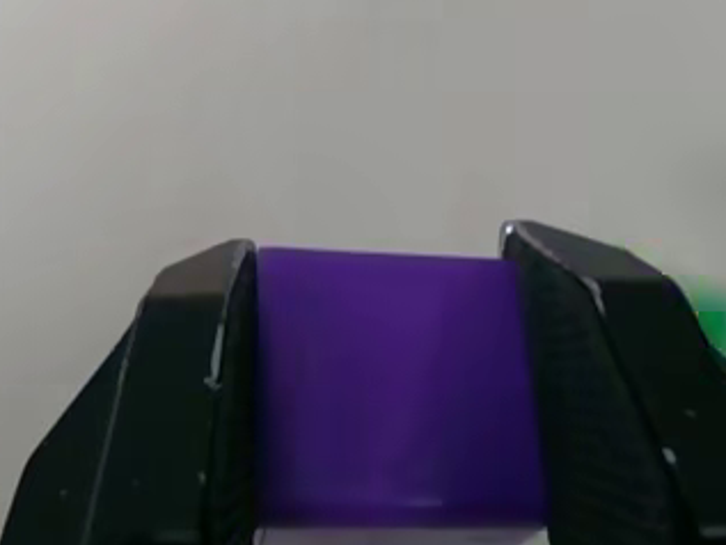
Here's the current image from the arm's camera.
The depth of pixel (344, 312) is 91 mm.
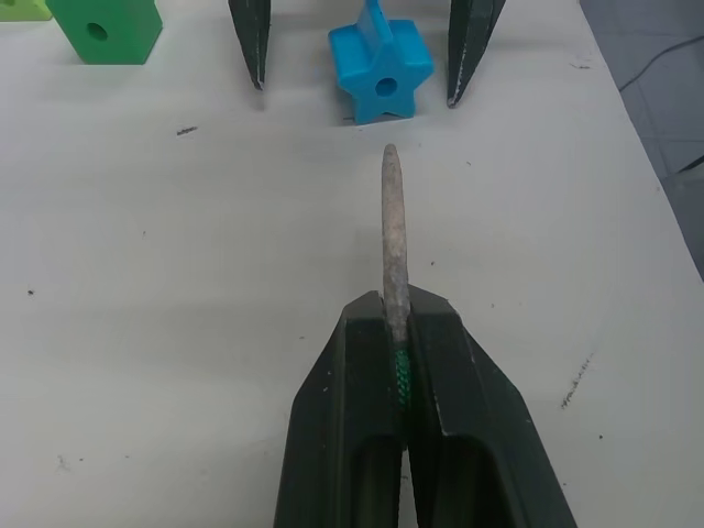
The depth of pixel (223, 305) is 124 mm.
